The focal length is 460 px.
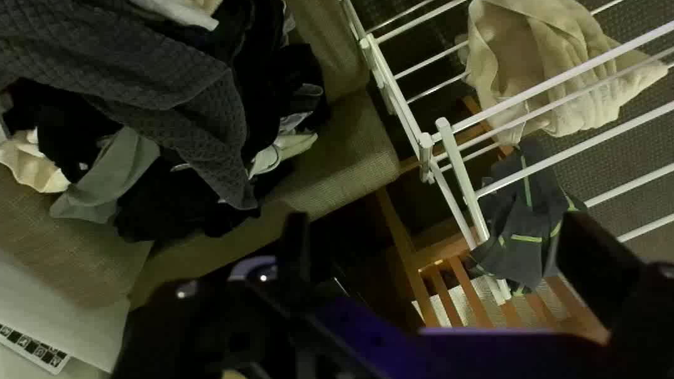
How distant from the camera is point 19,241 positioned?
833 mm

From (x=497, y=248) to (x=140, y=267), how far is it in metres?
0.732

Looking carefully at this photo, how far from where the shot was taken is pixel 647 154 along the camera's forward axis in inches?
78.77

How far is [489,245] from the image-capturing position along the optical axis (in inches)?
26.04

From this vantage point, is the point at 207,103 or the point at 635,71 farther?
the point at 635,71

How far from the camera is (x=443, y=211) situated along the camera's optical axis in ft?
6.413

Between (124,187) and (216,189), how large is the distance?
0.549 feet

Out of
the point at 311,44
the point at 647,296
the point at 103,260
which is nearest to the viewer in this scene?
the point at 647,296

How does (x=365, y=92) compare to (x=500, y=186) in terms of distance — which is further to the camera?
(x=365, y=92)

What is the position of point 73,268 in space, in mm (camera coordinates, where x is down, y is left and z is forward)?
(148, 494, 882)

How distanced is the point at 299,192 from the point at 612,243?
887 millimetres

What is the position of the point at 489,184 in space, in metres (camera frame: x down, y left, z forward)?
(-0.007, -0.212, 0.636)

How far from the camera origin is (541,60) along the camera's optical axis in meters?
0.958

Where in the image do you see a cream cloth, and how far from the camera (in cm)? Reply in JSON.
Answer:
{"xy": [572, 31], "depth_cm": 91.0}

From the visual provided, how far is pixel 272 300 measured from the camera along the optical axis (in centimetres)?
10.7

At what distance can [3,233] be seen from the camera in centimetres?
82.2

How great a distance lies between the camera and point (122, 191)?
786 millimetres

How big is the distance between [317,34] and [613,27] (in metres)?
1.089
